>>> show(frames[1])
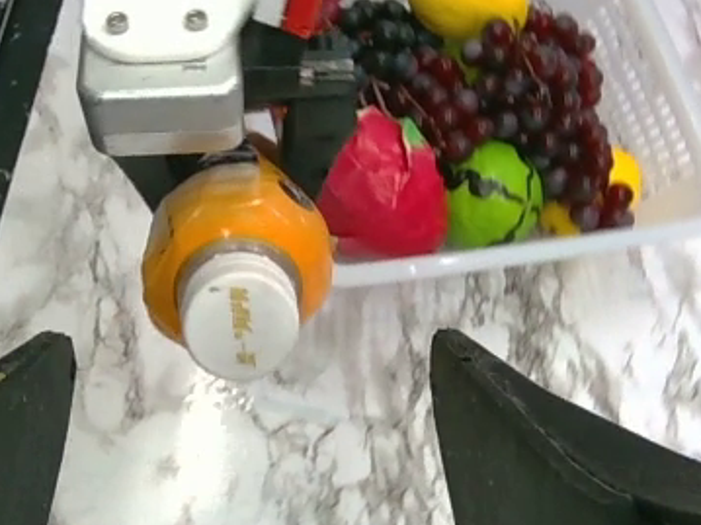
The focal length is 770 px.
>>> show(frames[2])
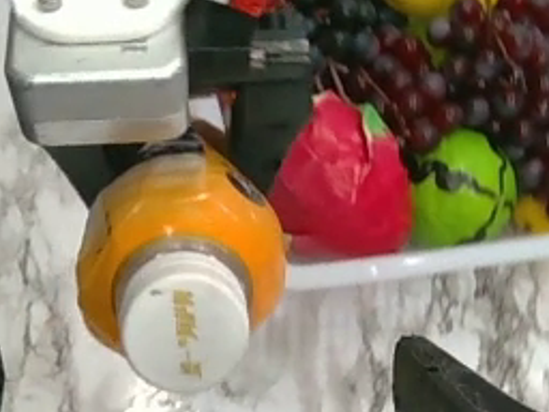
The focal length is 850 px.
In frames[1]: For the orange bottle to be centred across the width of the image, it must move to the right.
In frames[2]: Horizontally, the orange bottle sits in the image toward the left.
